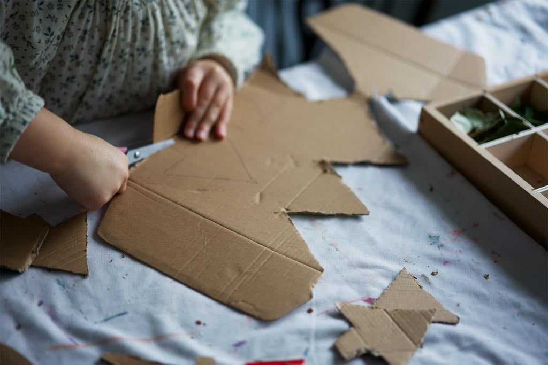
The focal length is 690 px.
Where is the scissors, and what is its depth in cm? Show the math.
Position in the image: (145, 150)
Opposite edges: (127, 156), (174, 141)
Span in the image = sqrt((174 - 127)^2 + (156 - 141)^2) = 49 px
True span ≈ 5.5 cm
Depth = focal length * true span / span in the image = 690 * 5.5 / 49 = 77.4 cm
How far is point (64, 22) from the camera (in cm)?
72.5
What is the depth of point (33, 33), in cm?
70.7
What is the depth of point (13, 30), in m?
0.70
